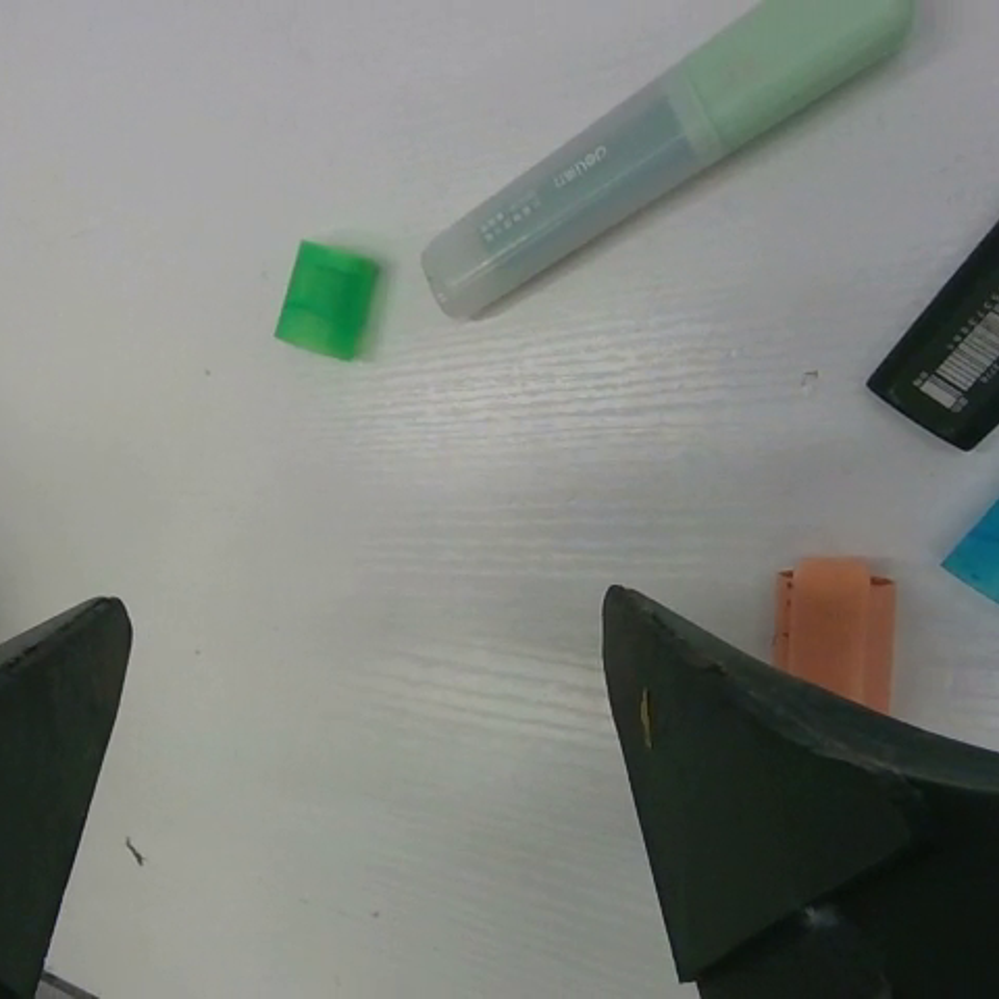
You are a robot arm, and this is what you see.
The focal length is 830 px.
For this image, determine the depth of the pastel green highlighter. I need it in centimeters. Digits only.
18.3
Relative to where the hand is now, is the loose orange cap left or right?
right
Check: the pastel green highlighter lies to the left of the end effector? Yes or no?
No
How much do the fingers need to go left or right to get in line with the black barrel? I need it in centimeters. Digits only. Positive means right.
11.9
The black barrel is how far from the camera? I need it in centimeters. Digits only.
15.7
